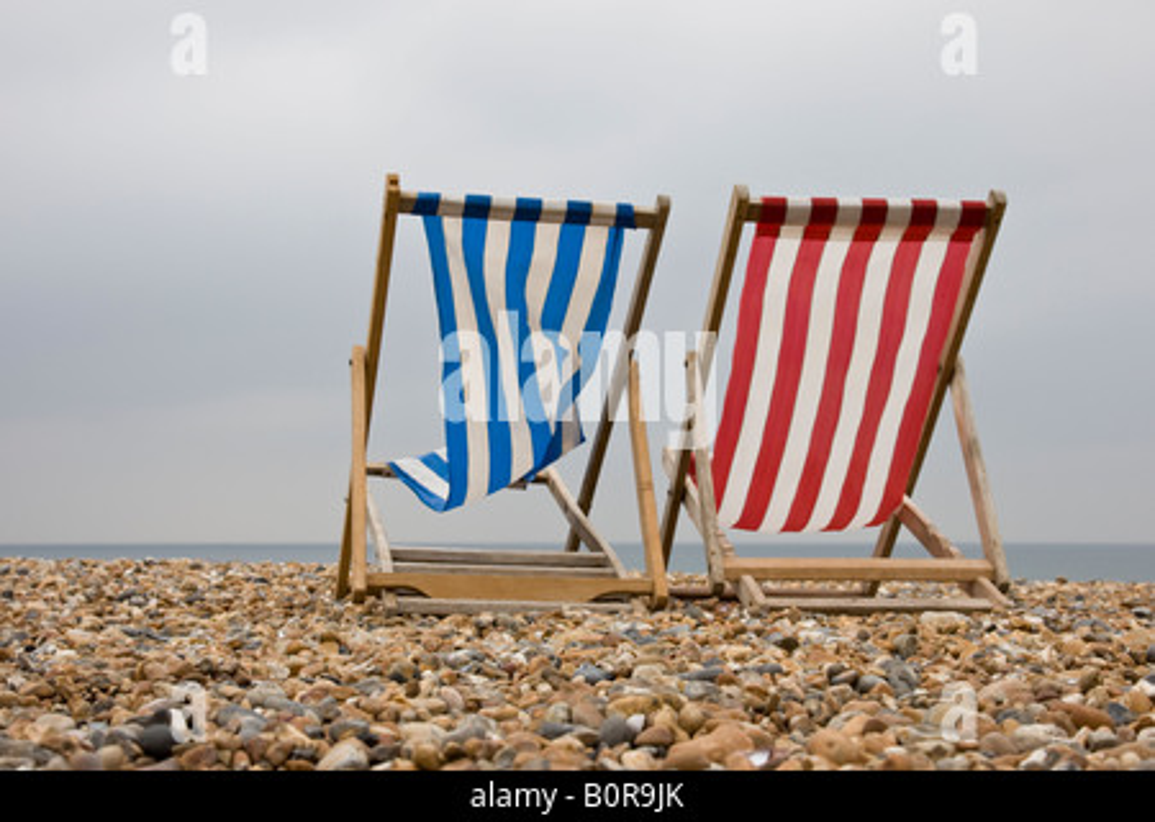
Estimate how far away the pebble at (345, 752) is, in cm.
218.6
